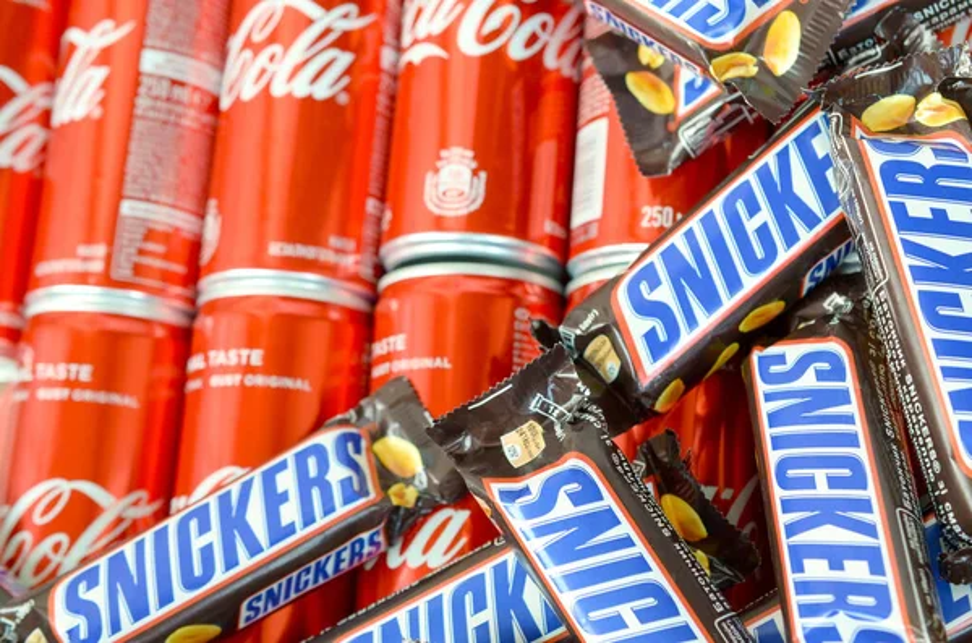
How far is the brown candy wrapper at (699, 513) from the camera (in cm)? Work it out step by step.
Edge pixels: (645, 441), (743, 580)
True size ≈ 4.3 cm
Size in pixels = √((743 - 645)² + (580 - 441)²) = 170 px
Focal length ≈ 2410 px
Distance from the camera = focal length × true size / size in pixels = 2410 × 4.3 / 170 = 61.0 cm
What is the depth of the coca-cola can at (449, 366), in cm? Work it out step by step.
Edge pixels: (432, 261), (406, 587)
True size ≈ 8.7 cm
Size in pixels = √((432 - 406)² + (587 - 261)²) = 327 px
Distance from the camera = focal length × true size / size in pixels = 2410 × 8.7 / 327 = 64.1 cm
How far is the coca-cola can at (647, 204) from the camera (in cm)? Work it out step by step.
Edge pixels: (585, 55), (584, 273)
True size ≈ 5.8 cm
Size in pixels = √((585 - 584)² + (273 - 55)²) = 218 px
Distance from the camera = focal length × true size / size in pixels = 2410 × 5.8 / 218 = 64.1 cm
